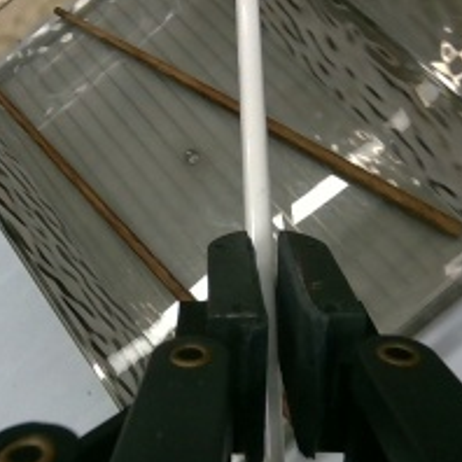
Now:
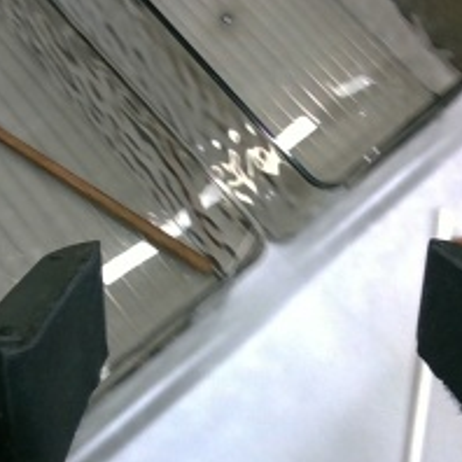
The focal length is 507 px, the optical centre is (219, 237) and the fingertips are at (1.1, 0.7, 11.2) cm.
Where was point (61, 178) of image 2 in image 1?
[290, 141]
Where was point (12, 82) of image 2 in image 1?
[232, 46]
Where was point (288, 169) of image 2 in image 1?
out of view
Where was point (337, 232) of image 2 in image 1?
out of view
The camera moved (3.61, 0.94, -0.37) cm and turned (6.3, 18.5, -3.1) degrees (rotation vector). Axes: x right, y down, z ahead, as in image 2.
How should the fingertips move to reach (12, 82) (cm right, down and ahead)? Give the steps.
In image 1: (232, 46)
Lens distortion: small
With the camera's turn undone = (232, 46) rotated by (-6.3, -18.5, 3.1) degrees = (75, 98)
Disparity in x = 75 − 12 = 63 px
Pixels from centre = 75 − 219 = -144 px
Depth = (focal length × move right − pixels from centre × move ahead) ÷ disparity = (507 × 3.61 − (-144) × (-0.37)) ÷ 63 = (1830.27 − 53.28) ÷ 63 = 1776.99 ÷ 63 = 28.2 cm
Right of the camera = (x − centre x) × depth ÷ focal length = (12 − 219) × 28.2 ÷ 507 = -11.5 cm
Down from the camera = (y − centre y) × depth ÷ focal length = (82 − 237) × 28.2 ÷ 507 = -8.6 cm
From the fingertips = (right, down, depth) − fingertips = (-11.5, -8.6, 28.2) − (1.1, 0.7, 11.2) = (-12.6, -9.3, 17.0) cm
Between the fingers? no
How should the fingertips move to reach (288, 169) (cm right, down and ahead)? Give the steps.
In image 1: out of view, so can't triangulate
Depth by eye ≈ 20.3 cm
Right of the camera = (x − centre x) × depth ÷ focal length = (288 − 219) × 20.3 ÷ 507 = 2.8 cm
Down from the camera = (y − centre y) × depth ÷ focal length = (169 − 237) × 20.3 ÷ 507 = -2.7 cm
From the fingertips = (right, down, depth) − fingertips = (2.8, -2.7, 20.3) − (1.1, 0.7, 11.2) = (1.7, -3.4, 9.1) cm
Between the fingers? no
